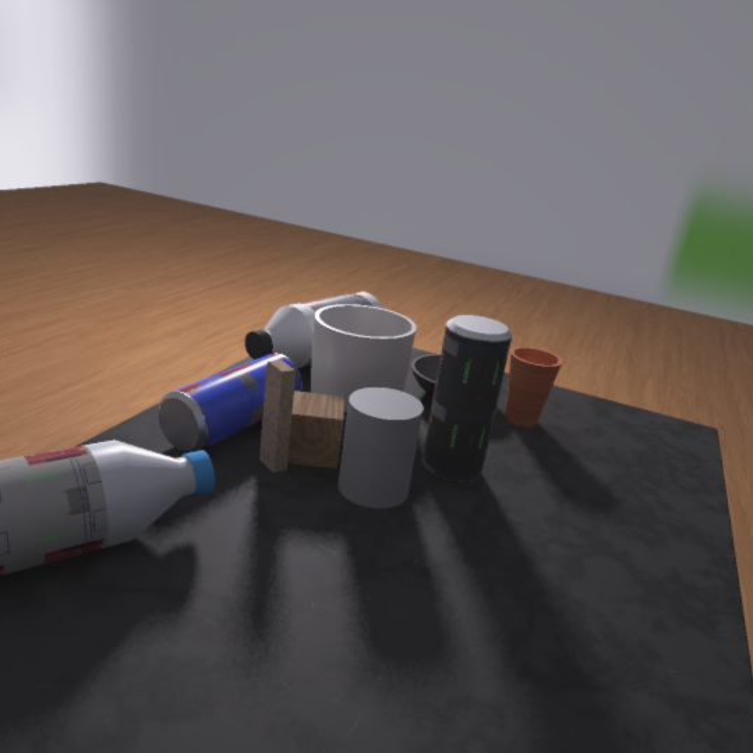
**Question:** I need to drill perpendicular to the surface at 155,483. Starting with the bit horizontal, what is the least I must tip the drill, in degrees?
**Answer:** 29

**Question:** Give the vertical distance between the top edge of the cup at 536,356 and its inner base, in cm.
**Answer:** 6.7

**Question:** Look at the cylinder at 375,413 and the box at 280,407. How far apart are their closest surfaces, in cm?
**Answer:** 4.4

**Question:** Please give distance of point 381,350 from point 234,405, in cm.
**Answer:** 15.3

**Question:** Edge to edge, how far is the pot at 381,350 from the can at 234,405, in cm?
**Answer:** 3.0

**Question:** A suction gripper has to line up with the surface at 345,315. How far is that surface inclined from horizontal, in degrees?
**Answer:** 90

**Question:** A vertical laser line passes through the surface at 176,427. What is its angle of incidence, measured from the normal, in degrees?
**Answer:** 90

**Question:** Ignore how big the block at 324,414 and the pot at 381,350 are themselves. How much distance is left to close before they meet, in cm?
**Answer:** 6.2

